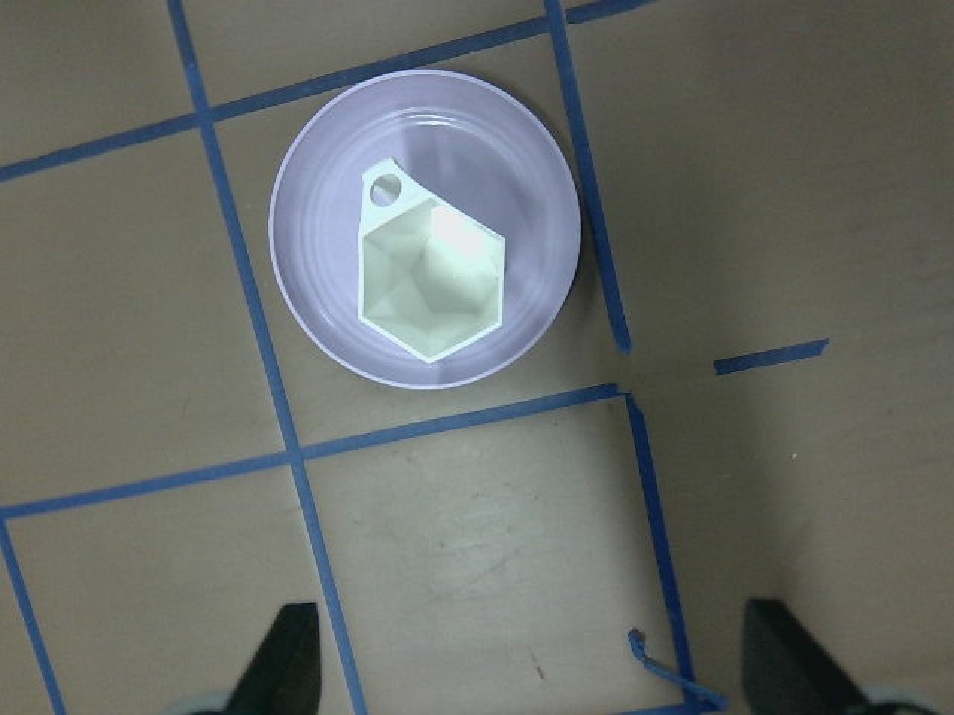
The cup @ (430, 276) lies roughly 29.6 cm from the fingertips.
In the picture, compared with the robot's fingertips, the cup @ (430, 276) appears higher.
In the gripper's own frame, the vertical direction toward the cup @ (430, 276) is up.
